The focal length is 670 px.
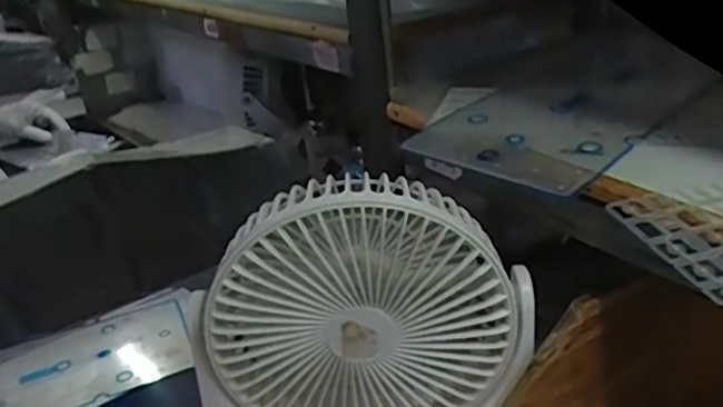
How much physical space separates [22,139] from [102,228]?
0.620 m

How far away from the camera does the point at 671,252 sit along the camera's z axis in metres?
0.257

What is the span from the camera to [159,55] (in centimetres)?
135.1

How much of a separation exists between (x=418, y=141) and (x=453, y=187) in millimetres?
179

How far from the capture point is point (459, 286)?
1.397 feet

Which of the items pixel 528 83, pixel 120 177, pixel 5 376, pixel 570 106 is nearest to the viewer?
pixel 570 106

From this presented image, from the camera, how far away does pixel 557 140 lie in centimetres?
35.9

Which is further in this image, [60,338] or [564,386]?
[60,338]

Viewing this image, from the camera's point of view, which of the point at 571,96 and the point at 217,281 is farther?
the point at 571,96

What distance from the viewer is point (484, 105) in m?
0.421

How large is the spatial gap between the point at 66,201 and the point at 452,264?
39.5 cm

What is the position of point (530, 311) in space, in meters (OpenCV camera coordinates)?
(0.094, 0.060, 0.370)

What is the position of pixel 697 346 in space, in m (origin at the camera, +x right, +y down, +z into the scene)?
(0.209, 0.089, 0.413)

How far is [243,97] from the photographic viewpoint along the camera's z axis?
0.883 metres

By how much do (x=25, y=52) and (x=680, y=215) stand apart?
1.378 meters

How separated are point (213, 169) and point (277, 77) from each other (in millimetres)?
244

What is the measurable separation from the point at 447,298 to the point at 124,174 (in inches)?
15.27

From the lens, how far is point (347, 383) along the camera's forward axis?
37.9 cm

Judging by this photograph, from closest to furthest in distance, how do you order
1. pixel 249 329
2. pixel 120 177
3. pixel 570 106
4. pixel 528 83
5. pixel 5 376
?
1. pixel 249 329
2. pixel 570 106
3. pixel 528 83
4. pixel 5 376
5. pixel 120 177

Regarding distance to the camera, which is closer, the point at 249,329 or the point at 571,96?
the point at 249,329

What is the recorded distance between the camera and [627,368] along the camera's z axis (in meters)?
0.397

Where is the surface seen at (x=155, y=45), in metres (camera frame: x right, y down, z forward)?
(-0.410, -0.315, 1.322)

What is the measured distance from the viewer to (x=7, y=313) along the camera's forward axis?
0.644m
